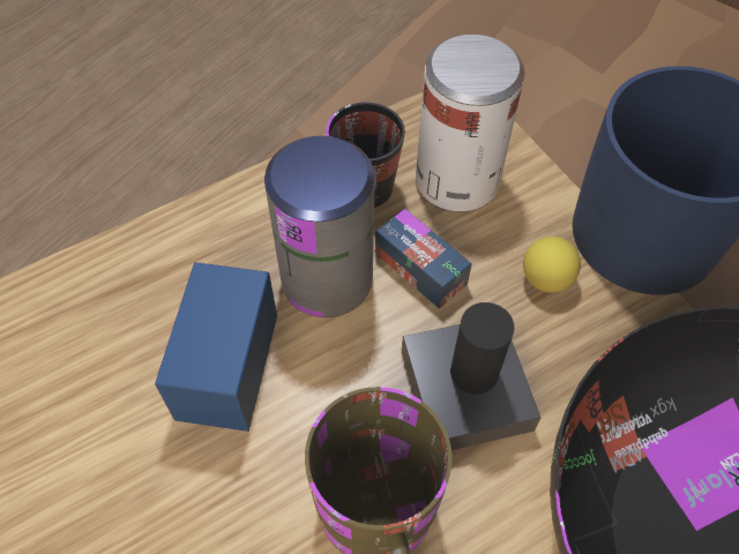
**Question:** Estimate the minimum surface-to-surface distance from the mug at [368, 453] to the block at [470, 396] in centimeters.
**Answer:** 1.1 cm

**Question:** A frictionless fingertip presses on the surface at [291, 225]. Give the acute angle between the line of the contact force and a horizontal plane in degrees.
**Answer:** 0 deg

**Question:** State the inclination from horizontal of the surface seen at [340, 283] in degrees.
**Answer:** 90 deg

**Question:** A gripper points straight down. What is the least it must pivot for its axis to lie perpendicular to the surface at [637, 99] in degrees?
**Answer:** 89 deg

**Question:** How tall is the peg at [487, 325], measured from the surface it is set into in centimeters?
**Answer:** 6.3 cm

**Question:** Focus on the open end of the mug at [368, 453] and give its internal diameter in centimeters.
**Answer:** 7.2 cm

